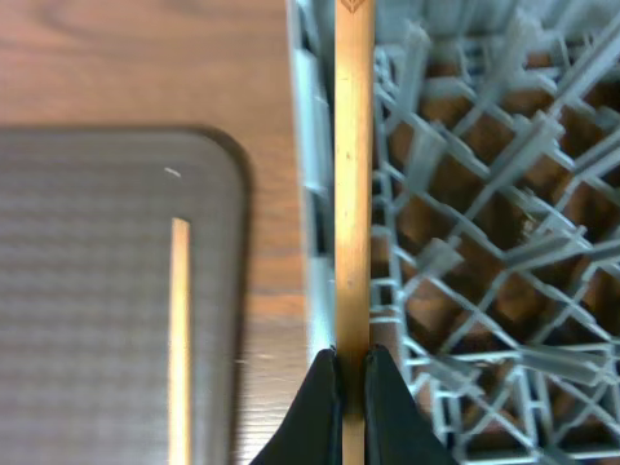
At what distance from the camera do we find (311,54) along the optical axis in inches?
7.51

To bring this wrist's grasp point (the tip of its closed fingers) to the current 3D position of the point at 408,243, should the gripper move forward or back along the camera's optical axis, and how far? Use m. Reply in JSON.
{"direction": "forward", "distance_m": 0.160}

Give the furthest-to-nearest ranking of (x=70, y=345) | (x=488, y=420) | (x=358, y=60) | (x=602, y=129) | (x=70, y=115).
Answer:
(x=70, y=115), (x=70, y=345), (x=602, y=129), (x=488, y=420), (x=358, y=60)

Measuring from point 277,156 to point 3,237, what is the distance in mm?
194

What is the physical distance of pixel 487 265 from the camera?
24.6 centimetres

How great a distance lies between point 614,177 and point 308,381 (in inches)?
10.24

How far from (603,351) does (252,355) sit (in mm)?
204

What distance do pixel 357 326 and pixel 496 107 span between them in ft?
0.742

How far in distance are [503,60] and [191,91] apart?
209 mm

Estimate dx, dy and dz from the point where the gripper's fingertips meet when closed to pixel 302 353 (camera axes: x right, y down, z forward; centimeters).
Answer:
(-1.1, 4.0, 16.5)

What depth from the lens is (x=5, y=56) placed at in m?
0.333

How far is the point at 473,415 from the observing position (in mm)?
228

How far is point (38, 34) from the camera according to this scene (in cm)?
33.4

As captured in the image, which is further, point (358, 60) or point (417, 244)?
point (417, 244)

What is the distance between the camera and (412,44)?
200 millimetres

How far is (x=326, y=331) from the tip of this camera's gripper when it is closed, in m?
0.069

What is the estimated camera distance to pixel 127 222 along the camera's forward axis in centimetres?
29.0

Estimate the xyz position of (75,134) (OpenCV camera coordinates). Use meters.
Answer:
(-0.163, -0.068, 0.304)

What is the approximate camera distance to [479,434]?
8.97 inches

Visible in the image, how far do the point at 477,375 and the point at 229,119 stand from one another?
0.231 meters

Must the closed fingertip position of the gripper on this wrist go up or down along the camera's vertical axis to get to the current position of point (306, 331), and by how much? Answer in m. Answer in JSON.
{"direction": "down", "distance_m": 0.027}

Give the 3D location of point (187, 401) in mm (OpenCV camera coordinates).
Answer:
(-73, 102, 259)

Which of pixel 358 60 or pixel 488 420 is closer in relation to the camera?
pixel 358 60

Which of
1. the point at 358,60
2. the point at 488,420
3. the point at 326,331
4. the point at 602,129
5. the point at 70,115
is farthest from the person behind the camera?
the point at 70,115

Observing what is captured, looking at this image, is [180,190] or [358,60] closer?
[358,60]

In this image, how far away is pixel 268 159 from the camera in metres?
0.289

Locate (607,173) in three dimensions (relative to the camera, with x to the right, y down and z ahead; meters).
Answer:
(0.185, -0.036, 0.244)
